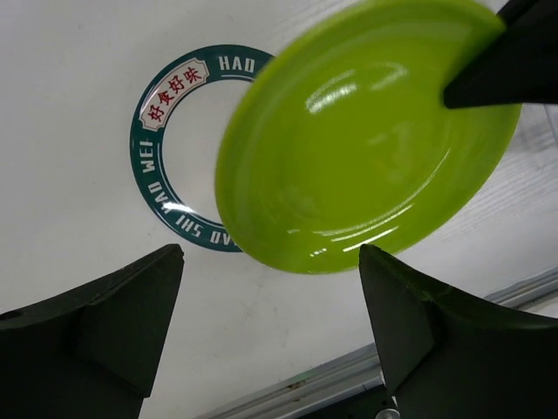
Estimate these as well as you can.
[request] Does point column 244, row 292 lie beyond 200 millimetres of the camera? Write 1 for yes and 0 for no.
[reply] 1
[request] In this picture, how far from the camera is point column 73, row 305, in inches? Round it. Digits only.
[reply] 3
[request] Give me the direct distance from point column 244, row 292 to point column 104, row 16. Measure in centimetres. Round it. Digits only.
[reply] 28
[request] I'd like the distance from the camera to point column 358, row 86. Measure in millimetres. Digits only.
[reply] 148
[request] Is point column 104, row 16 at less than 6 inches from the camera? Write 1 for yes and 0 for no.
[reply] 0
